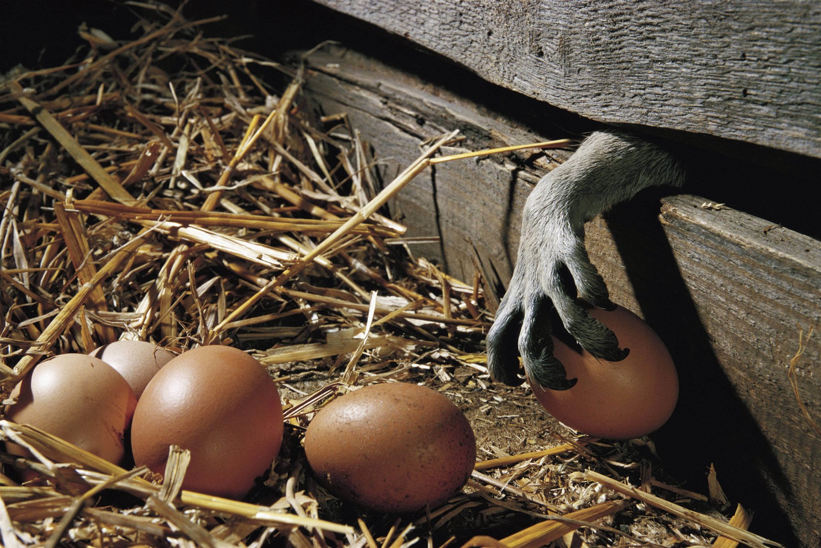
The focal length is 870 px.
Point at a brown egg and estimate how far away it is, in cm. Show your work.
Location: (391, 448)
Edge pixels: (304, 443), (475, 451)
Apparent span = sqrt((475 - 304)^2 + (451 - 443)^2) = 171 px
Actual span ≈ 5.5 cm
Distance = focal length * actual span / apparent span = 870 * 5.5 / 171 = 28.0 cm
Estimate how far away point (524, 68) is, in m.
0.369
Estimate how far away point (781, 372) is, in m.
0.282
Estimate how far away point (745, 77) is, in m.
0.278
